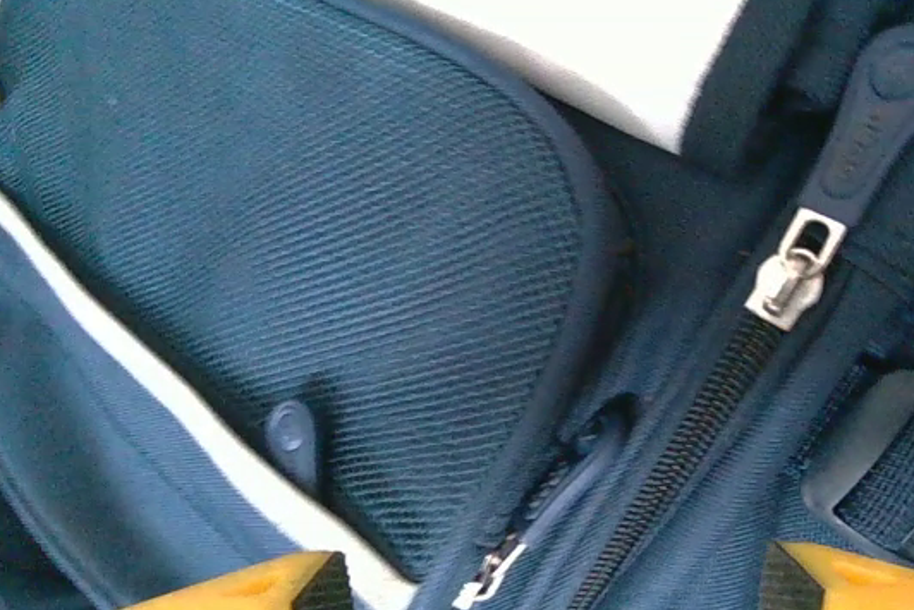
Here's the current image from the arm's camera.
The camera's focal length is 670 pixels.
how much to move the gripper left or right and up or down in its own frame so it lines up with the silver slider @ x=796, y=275 3.8 centimeters right / 3.4 centimeters up
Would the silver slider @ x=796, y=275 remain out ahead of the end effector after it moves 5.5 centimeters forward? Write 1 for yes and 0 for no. 0
